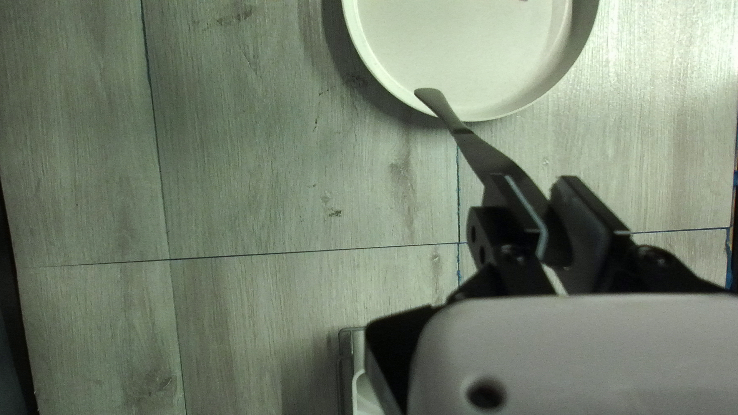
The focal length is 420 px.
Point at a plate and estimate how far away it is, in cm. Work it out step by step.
Pixel: (490, 51)
Edges: (363, 60), (575, 60)
Apparent size = 575 - 363 = 212 px
Actual size ≈ 21.1 cm
Distance = focal length × actual size / apparent size = 420 × 21.1 / 212 = 41.8 cm
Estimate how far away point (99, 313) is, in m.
0.44
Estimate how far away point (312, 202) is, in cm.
43.6
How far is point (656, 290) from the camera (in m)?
0.10
